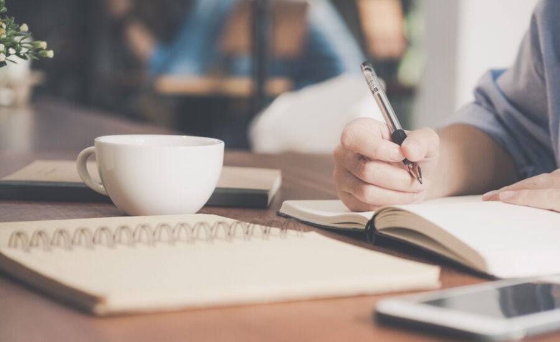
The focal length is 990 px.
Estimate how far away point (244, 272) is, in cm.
58.5
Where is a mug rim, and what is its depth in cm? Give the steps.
Position in the image: (175, 137)
Edge pixels: (94, 139), (224, 143)
Apparent span = √((224 - 94)² + (143 - 139)²) = 130 px
Real span ≈ 10.1 cm
Distance from the camera = focal length × real span / apparent span = 990 × 10.1 / 130 = 76.9 cm
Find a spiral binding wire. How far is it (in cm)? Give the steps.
Position in the image: (150, 234)
Edge pixels: (8, 242), (299, 227)
Apparent span = √((299 - 8)² + (242 - 227)²) = 291 px
Real span ≈ 19.0 cm
Distance from the camera = focal length × real span / apparent span = 990 × 19.0 / 291 = 64.6 cm
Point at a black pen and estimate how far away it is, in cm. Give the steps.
Position in the image: (389, 116)
Edge pixels: (364, 61), (421, 183)
Apparent span = √((421 - 364)² + (183 - 61)²) = 135 px
Real span ≈ 10.8 cm
Distance from the camera = focal length × real span / apparent span = 990 × 10.8 / 135 = 79.2 cm
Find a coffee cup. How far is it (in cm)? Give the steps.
Position in the image: (154, 171)
Edge pixels: (77, 169), (220, 173)
Apparent span = √((220 - 77)² + (173 - 169)²) = 143 px
Real span ≈ 10.5 cm
Distance from the camera = focal length × real span / apparent span = 990 × 10.5 / 143 = 72.7 cm
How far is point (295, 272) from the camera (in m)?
0.589
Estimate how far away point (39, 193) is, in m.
0.833
